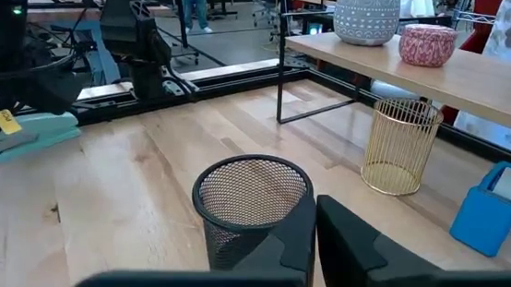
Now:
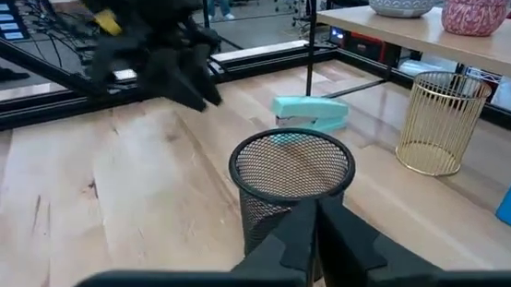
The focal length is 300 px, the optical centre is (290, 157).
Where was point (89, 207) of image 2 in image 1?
[51, 232]
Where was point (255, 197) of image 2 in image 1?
[217, 225]
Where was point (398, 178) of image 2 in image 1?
[362, 198]
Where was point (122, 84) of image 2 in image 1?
[89, 103]
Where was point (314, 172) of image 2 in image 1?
[278, 196]
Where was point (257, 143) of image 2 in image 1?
[222, 169]
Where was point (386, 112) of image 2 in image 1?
[355, 131]
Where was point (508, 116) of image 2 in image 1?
[463, 137]
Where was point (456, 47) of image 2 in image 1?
[409, 78]
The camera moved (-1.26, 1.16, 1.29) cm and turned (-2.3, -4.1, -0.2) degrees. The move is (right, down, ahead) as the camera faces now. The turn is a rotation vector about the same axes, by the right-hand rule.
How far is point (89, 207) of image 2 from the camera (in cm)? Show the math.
Same point in image 1: (51, 232)
Lens distortion: small
Without the rotation = (51, 232) rotated by (2.3, 4.1, 0.2) degrees = (86, 215)
Disparity in y = 215 - 207 = 8 px, too small to triangulate
Depth: about 31.4 cm
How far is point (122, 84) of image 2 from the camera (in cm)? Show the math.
Same point in image 1: (89, 103)
Lens distortion: small
Without the rotation = (89, 103) rotated by (2.3, 4.1, 0.2) degrees = (118, 92)
Disparity in y = 92 - 84 = 8 px, too small to triangulate
Depth: about 53.8 cm
